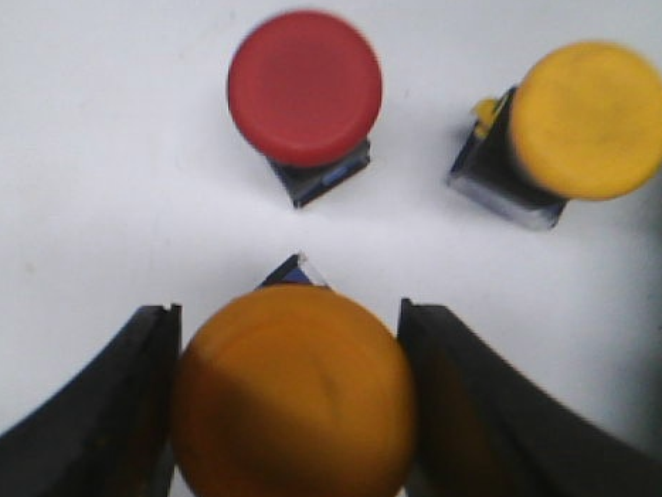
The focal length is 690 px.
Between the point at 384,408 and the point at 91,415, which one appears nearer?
the point at 91,415

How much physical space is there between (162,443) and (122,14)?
18.5cm

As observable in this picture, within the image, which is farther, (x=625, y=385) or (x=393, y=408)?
(x=625, y=385)

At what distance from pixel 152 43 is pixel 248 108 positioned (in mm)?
97

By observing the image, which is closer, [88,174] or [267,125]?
[267,125]

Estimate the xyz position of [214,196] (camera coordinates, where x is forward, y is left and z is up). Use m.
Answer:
(0.242, 0.041, 0.018)

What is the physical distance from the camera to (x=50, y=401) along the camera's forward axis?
0.085m

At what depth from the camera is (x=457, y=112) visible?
0.810 feet

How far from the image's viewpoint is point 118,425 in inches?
3.26

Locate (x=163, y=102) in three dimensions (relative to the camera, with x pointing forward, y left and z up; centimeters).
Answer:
(24.3, 6.0, 5.2)

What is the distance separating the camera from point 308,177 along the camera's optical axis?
0.674ft

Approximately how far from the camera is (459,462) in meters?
0.096

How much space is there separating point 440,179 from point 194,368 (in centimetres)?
15.6

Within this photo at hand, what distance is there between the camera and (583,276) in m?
0.244

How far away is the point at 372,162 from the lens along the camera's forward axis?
0.245 meters

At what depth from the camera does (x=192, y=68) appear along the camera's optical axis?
0.244 m

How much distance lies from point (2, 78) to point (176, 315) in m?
0.169

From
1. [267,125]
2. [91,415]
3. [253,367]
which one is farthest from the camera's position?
[267,125]

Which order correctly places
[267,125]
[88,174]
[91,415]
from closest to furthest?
[91,415] → [267,125] → [88,174]

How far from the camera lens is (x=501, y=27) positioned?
24.9 cm

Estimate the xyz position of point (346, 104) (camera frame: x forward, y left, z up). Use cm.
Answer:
(16.9, -0.4, 3.5)

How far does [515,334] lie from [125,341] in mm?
168

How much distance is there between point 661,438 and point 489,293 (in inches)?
2.78
